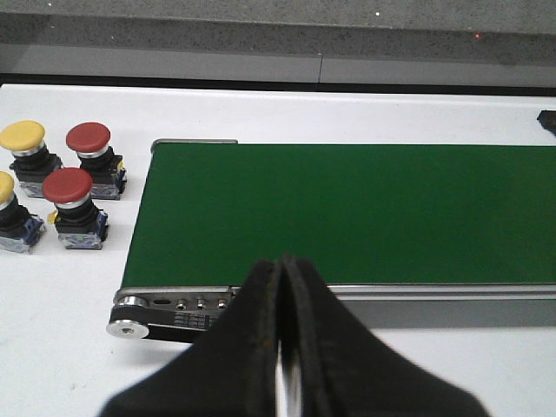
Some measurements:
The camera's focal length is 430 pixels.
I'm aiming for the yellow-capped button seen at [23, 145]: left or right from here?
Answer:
From what I can see, left.
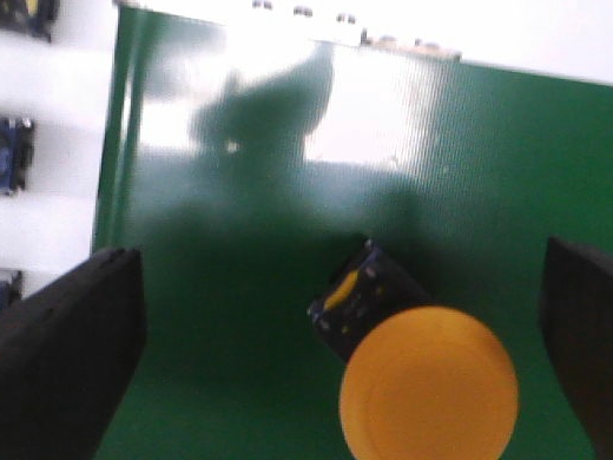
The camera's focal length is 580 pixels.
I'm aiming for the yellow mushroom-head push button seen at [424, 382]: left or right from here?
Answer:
From what I can see, right.
